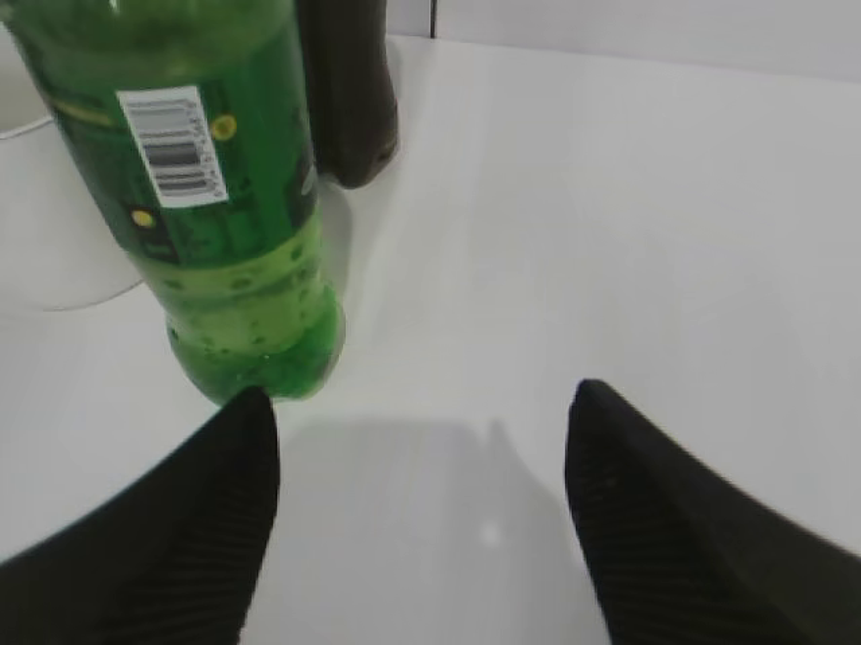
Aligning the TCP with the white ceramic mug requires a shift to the left.
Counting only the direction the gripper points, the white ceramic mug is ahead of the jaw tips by 12 centimetres.
